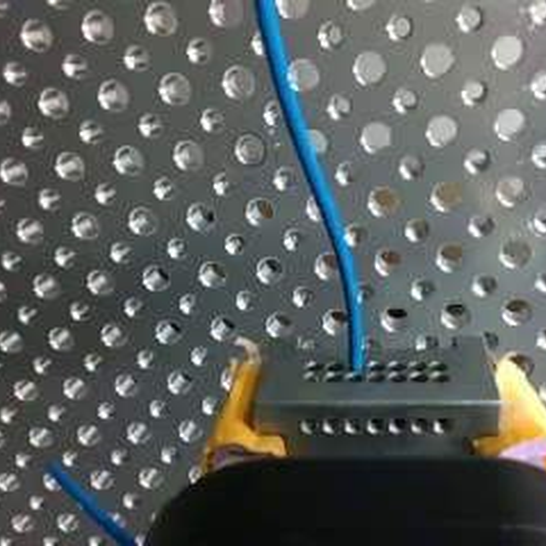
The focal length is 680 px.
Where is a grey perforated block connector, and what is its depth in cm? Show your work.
Location: (406, 408)
Edges: (255, 400), (496, 395)
Size in the image = sqrt((496 - 255)**2 + (400 - 395)**2) = 241 px
True size ~ 4.1 cm
Distance from the camera = focal length * true size / size in the image = 680 * 4.1 / 241 = 11.6 cm
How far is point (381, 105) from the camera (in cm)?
20.6
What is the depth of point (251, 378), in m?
0.130
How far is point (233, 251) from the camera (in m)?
0.228
